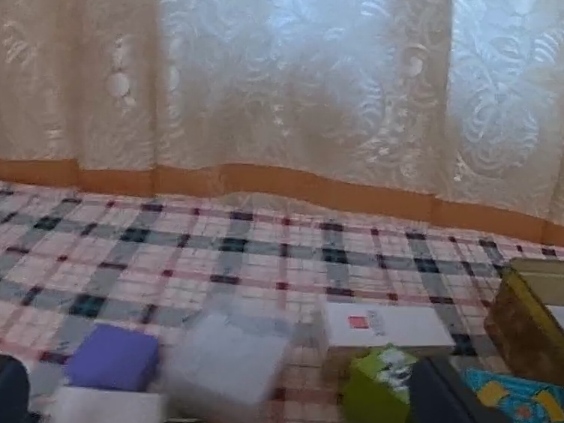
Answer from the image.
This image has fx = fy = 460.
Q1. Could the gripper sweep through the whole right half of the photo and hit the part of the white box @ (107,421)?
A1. no

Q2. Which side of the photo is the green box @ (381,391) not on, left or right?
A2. left

